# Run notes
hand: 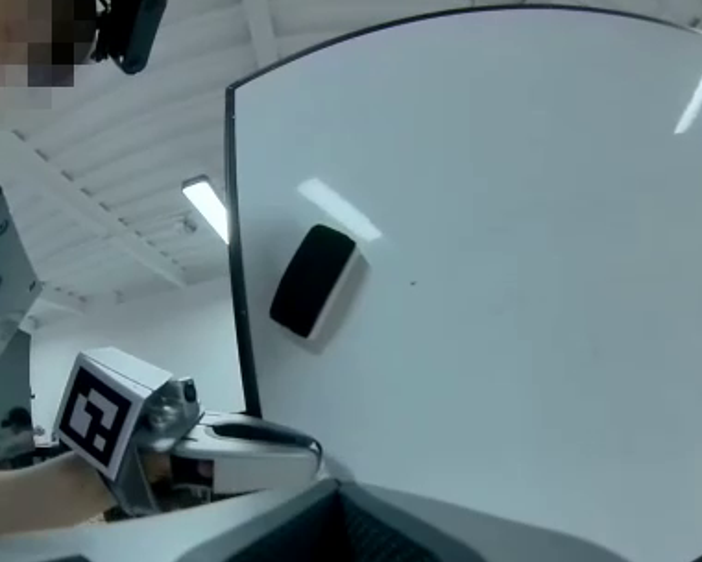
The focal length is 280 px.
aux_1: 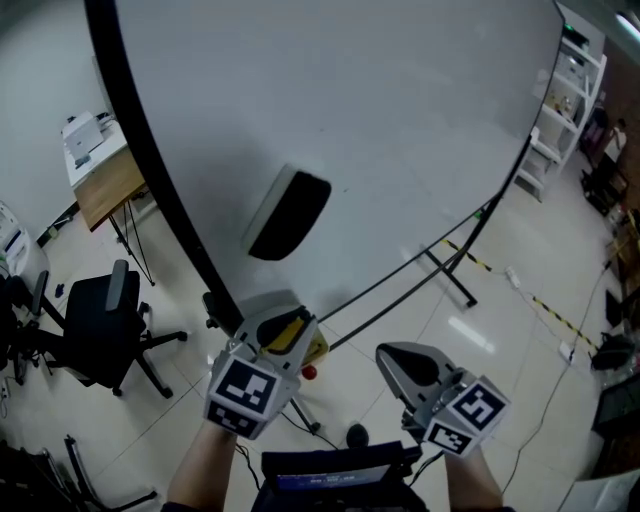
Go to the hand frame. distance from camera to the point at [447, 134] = 32 cm
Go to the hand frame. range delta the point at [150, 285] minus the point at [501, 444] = 308 cm
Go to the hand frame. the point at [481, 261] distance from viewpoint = 27 cm
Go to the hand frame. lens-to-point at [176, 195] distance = 220 cm
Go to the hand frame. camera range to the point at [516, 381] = 23 cm
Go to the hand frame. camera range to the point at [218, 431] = 19 cm
